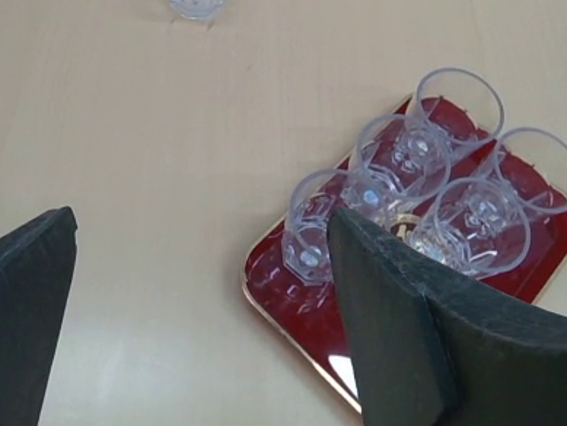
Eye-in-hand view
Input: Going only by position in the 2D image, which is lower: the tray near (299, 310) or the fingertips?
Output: The tray near (299, 310).
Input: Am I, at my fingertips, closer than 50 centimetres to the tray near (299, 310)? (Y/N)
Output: Y.
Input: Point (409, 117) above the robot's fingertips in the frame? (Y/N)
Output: Y.
